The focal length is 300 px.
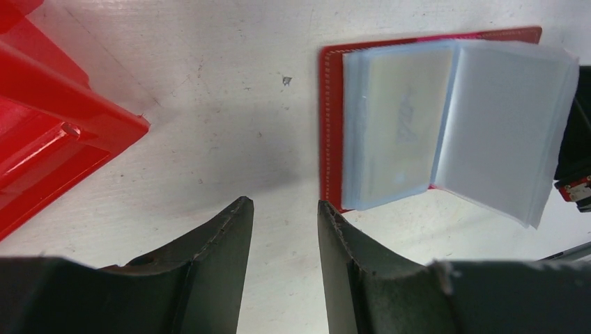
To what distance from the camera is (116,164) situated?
143 mm

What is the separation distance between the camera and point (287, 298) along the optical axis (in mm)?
225

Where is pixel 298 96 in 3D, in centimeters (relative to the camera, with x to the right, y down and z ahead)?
(0.3, -3.9, 15.9)

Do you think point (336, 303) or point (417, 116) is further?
point (417, 116)

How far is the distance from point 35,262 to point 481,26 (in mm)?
226

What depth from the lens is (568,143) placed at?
0.159 meters

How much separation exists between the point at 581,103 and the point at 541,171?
0.042m

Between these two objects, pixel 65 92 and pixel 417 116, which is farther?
pixel 417 116

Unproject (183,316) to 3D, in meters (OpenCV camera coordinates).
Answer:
(-0.022, 0.030, 0.061)

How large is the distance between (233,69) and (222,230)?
0.081m

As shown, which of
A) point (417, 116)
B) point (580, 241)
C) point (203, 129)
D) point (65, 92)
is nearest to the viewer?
point (65, 92)

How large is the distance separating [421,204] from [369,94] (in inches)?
4.29

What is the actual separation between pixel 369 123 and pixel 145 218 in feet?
0.440

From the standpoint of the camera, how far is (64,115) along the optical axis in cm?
7.9

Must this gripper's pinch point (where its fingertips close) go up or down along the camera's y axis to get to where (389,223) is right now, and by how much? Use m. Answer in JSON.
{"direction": "down", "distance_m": 0.023}

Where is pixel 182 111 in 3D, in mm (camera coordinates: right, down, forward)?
(-53, -28, 143)

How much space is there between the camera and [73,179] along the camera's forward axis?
10.8 cm

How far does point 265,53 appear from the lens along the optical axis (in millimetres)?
144

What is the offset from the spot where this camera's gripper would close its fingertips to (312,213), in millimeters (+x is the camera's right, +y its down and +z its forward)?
(17, 11, 48)

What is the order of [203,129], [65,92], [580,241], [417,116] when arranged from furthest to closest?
1. [580,241]
2. [417,116]
3. [203,129]
4. [65,92]

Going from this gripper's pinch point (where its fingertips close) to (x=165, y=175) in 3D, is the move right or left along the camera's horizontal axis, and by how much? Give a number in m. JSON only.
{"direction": "left", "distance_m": 0.060}

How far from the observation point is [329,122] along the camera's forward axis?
17.2 cm

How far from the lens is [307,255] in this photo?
21.2cm

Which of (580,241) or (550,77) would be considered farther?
(580,241)

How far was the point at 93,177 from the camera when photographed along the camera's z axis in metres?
0.142

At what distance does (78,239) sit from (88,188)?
0.030 m

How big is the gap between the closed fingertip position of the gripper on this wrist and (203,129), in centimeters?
5.4
